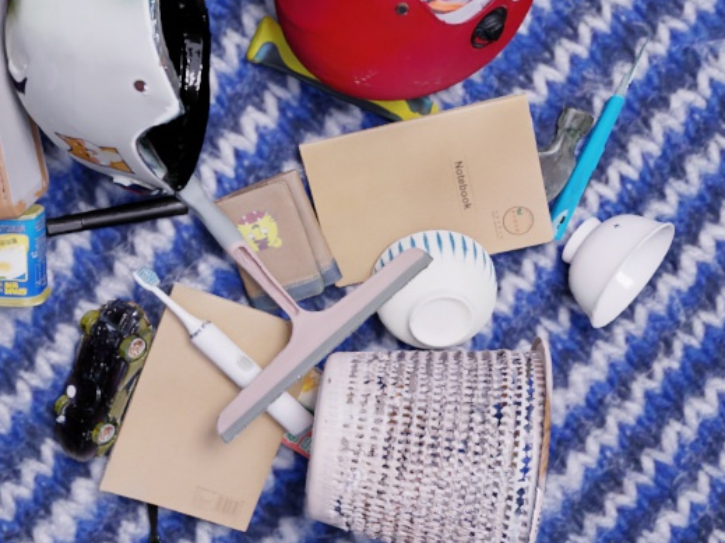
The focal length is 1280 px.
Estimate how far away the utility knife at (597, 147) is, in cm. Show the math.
Edges: (646, 41), (552, 238)
Real span parallel to the image plane ≈ 20.4 cm
Span in the image = √((646 − 552)² + (238 − 41)²) = 218 px
Depth = focal length × real span / span in the image = 1280 × 20.4 / 218 = 119.8 cm
